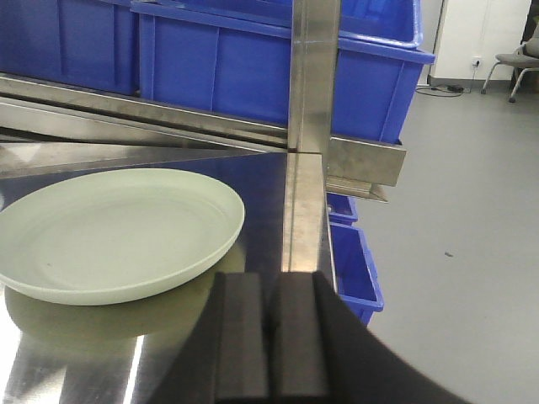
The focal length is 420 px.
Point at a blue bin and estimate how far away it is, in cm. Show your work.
Location: (358, 288)
Opposite edges: (343, 224), (367, 323)
Size in pixels = √((367 − 343)² + (323 − 224)²) = 102 px
Actual size ≈ 30.1 cm
Depth = focal length × actual size ÷ size in pixels = 420 × 30.1 ÷ 102 = 123.9 cm
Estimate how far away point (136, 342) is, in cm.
27.7
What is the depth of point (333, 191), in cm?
71.4
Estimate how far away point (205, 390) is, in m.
0.072
